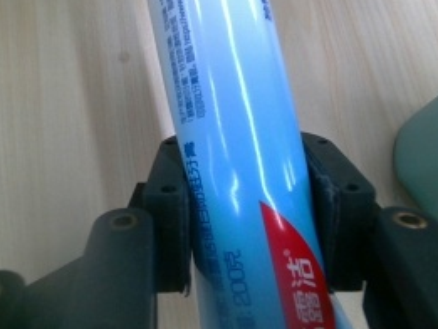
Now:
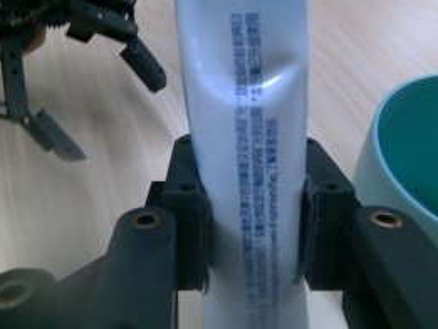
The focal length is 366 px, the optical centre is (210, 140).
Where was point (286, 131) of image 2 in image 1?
moved
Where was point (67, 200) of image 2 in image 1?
[68, 15]
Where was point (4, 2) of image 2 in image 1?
out of view
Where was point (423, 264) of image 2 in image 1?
on the gripper
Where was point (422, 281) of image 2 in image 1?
on the gripper
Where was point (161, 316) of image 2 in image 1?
on the gripper
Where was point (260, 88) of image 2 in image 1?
moved
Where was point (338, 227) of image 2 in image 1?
on the gripper
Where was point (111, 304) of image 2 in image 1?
on the gripper
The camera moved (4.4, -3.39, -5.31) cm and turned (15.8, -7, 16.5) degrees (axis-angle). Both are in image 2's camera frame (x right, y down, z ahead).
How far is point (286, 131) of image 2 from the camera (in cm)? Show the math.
Same point in image 1: it moved, so can't triangulate
Depth by eye ≈ 7.3 cm
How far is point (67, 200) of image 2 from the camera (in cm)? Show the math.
Same point in image 1: (68, 15)
Lens distortion: small
With the camera's turn undone = (68, 15) rotated by (-15.8, 7, -16.5) degrees = (108, 157)
Disparity in y = 157 − 200 = -43 px
Pixels from centre = 157 − 140 = 17 px
Depth = (focal length × move down − pixels from centre × move ahead) / disparity = (366 × (-3.39) − 17 × (-5.31)) / (-43) = (-1240.74 − (-90.27)) / (-43) = -1150.47 / (-43) = 26.8 cm
